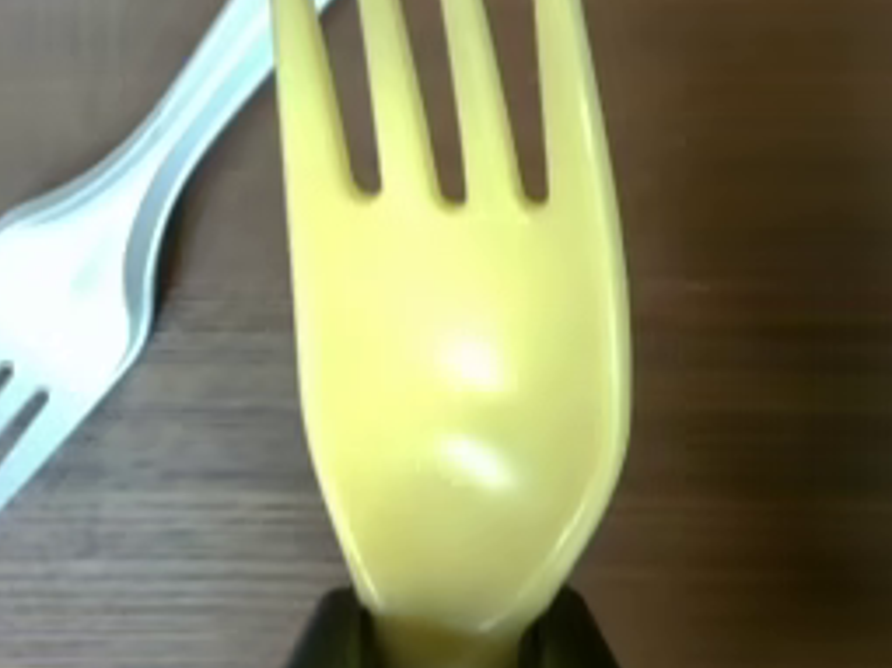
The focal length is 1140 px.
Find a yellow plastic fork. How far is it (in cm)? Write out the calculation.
Pixel: (466, 347)
Opposite edges: (303, 376), (628, 350)
Size in pixels = √((628 - 303)² + (376 - 350)²) = 326 px
True size ≈ 2.7 cm
Depth = focal length × true size / size in pixels = 1140 × 2.7 / 326 = 9.4 cm
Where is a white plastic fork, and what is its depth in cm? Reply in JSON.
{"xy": [22, 347], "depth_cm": 16.6}
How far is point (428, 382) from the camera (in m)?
0.093
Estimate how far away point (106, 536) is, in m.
0.179
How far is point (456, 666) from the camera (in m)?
0.087
